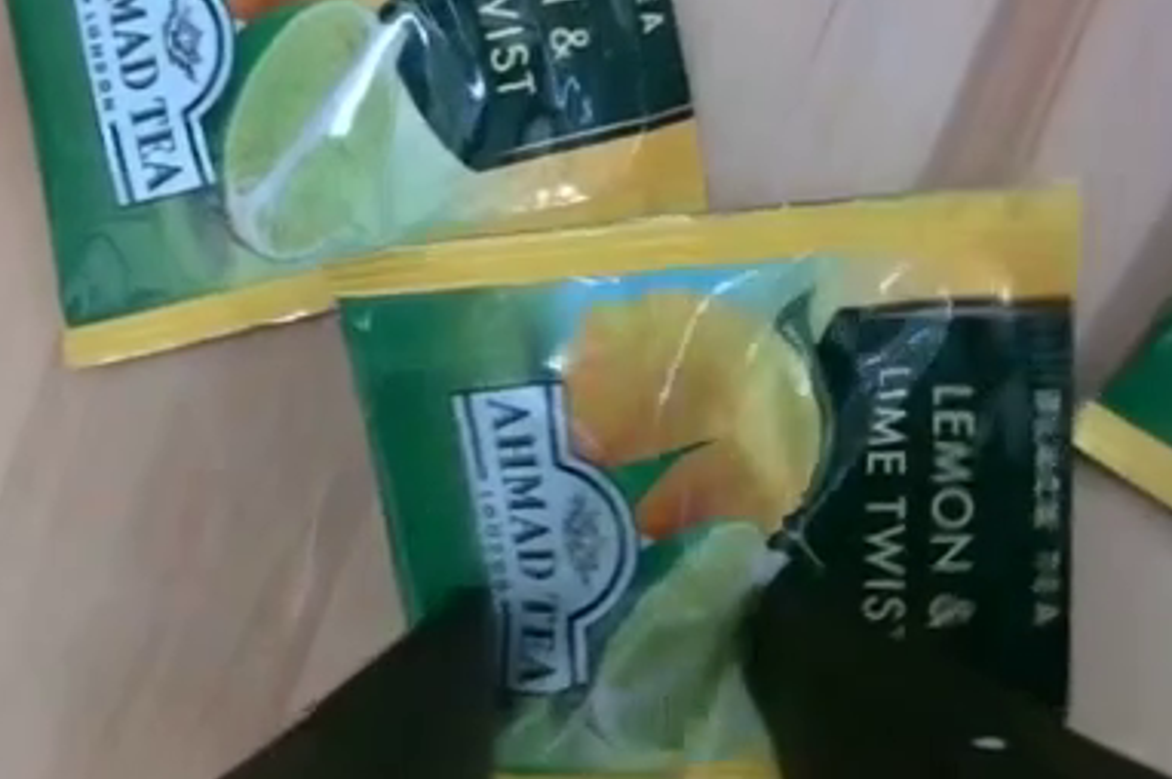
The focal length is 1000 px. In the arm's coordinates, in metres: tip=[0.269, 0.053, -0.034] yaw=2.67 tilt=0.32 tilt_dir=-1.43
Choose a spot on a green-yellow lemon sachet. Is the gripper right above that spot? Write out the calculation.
Green-yellow lemon sachet: at (694, 403)
Spot straight below the gripper: (653, 647)
Offset right in the picture: about 0.004 m
Offset up in the picture: about 0.027 m
Picture right, in the arm's axes = (cos(yaw), sin(yaw)) = (cos(2.67), sin(2.67)) = (-0.891, 0.454)
Picture up, in the arm's axes = (-sin(yaw), cos(yaw)) = (-0.454, -0.891)
Move = offset right * picture right + offset up * picture up = 0.004 * (-0.891, 0.454) + 0.027 * (-0.454, -0.891) = (-0.016, -0.022) m
New position = tip + move = (0.269, 0.053) + (-0.016, -0.022) = (0.253, 0.031) m
Length of the move = sqrt((-0.016)^2 + (-0.022)^2) = 0.027 m
Lined up (within 0.02 m)? 0.027 >= 0.02, so no
